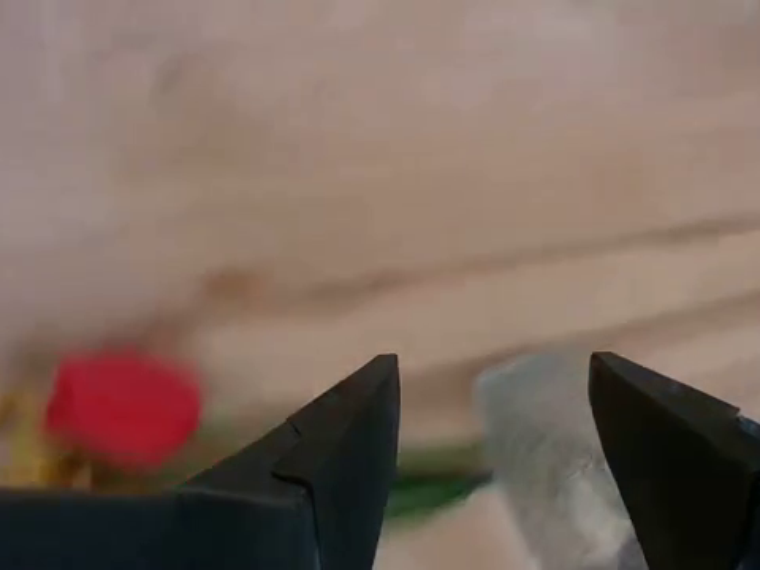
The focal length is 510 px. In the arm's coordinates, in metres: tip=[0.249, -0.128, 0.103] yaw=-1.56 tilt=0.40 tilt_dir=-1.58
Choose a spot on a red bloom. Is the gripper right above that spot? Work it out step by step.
Red bloom: pixel (125, 402)
Going straight down, the gripper lands at: (359, 248)
Error right in the picture ≈ -0.091 m
Error up in the picture ≈ -0.044 m
Picture right, in the arm's axes = (cos(yaw), sin(yaw)) = (cos(-1.56), sin(-1.56)) = (0.011, -1.000)
Picture up, in the arm's axes = (-sin(yaw), cos(yaw)) = (1.000, 0.011)
Move = error right · picture right + error up · picture up = -0.091 · (0.011, -1.000) + (-0.044) · (1.000, 0.011) = (-0.045, 0.091) m
Target = tip + move = (0.249, -0.128) + (-0.045, 0.091) = (0.204, -0.037) m
Length of the move = √((-0.045)² + 0.091²) = 0.102 m
Lined up (within 0.02 m)? 0.102 ≥ 0.02, so no
